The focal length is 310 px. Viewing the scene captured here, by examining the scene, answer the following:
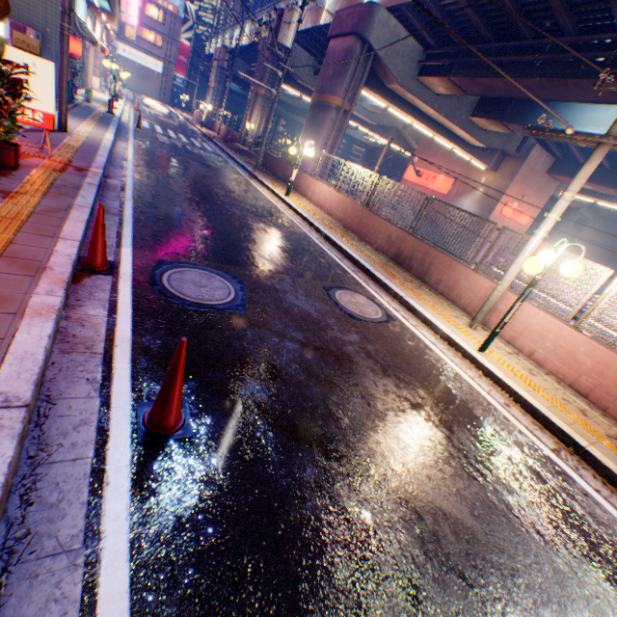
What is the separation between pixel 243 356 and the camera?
143 inches

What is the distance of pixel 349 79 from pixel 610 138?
50.0 ft

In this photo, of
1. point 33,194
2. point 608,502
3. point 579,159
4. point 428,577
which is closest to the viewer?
point 428,577

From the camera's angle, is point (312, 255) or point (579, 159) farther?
point (579, 159)

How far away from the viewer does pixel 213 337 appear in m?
3.70

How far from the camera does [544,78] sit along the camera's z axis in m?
12.2

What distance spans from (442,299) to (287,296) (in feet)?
16.5

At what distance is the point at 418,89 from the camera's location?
18.2 metres

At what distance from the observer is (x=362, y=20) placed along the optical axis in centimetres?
1548

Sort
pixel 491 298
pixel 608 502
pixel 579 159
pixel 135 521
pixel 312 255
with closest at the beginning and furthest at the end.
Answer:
pixel 135 521, pixel 608 502, pixel 491 298, pixel 312 255, pixel 579 159

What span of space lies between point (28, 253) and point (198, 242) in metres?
2.88

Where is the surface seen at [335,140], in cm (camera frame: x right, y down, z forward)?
(165, -1008, 1848)

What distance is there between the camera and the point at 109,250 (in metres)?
4.52

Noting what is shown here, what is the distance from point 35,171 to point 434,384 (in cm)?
773

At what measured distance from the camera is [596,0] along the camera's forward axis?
390 inches

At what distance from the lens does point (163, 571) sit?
1.75m

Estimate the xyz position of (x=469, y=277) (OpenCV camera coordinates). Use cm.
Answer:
(421, -82, 804)

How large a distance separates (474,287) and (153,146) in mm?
14034

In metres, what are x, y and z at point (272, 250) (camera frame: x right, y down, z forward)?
(-0.86, -1.39, 7.37)

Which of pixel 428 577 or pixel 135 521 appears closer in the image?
pixel 135 521

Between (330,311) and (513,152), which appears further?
(513,152)

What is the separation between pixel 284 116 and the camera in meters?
73.7

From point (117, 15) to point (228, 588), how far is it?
90.7ft
